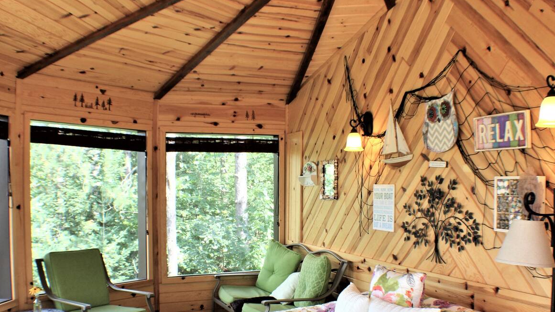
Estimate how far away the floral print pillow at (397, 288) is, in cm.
280.5
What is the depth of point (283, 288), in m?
4.086
